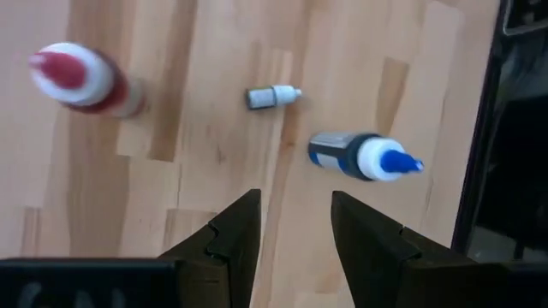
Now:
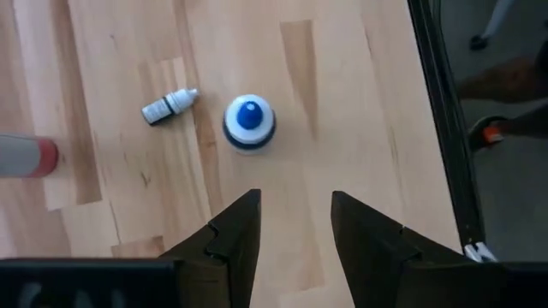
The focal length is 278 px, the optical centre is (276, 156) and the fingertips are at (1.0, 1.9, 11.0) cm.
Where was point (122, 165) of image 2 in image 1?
[203, 135]
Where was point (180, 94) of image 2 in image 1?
[287, 90]
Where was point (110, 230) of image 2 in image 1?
[172, 193]
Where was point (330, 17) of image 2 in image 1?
[425, 69]
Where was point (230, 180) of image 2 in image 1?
[296, 183]
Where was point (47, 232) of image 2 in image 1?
[109, 176]
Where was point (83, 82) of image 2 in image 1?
[193, 37]
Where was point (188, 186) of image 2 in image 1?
[258, 176]
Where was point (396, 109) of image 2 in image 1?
[440, 167]
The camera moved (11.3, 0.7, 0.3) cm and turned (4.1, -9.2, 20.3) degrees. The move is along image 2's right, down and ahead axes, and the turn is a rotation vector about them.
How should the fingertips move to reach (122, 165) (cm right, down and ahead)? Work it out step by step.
Same point in image 1: (203, 135)
Lens distortion: small
With the camera's turn undone = (203, 135) rotated by (-4.1, 9.2, -20.3) degrees = (249, 173)
Parallax in x = 249 − 122 = 127 px
Pixels from centre = 249 − 276 = -27 px
Depth = (focal length × move right − pixels from centre × move ahead) ÷ parallax = (278 × 11.3 − (-27) × 0.3) ÷ 127 = (3141.4 − (-8.1)) ÷ 127 = 3149.5 ÷ 127 = 24.8 cm
Right of the camera = (x − centre x) × depth ÷ focal length = (122 − 276) × 24.8 ÷ 278 = -13.7 cm
Down from the camera = (y − centre y) × depth ÷ focal length = (165 − 156) × 24.8 ÷ 278 = 0.8 cm
From the fingertips = (right, down, depth) − fingertips = (-13.7, 0.8, 24.8) − (1.0, 1.9, 11.0) = (-14.7, -1.1, 13.8) cm
Between the fingers? no
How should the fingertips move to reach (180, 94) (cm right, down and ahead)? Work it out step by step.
Same point in image 1: (287, 90)
Lens distortion: small
With the camera's turn undone = (287, 90) rotated by (-4.1, 9.2, -20.3) degrees = (311, 102)
Parallax in x = 311 − 180 = 131 px
Pixels from centre = 311 − 276 = 35 px
Depth = (focal length × move right − pixels from centre × move ahead) ÷ parallax = (278 × 11.3 − 35 × 0.3) ÷ 131 = (3141.4 − 10.5) ÷ 131 = 3130.9 ÷ 131 = 23.9 cm
Right of the camera = (x − centre x) × depth ÷ focal length = (180 − 276) × 23.9 ÷ 278 = -8.3 cm
Down from the camera = (y − centre y) × depth ÷ focal length = (94 − 156) × 23.9 ÷ 278 = -5.3 cm
From the fingertips = (right, down, depth) − fingertips = (-8.3, -5.3, 23.9) − (1.0, 1.9, 11.0) = (-9.3, -7.2, 12.9) cm
Between the fingers? no
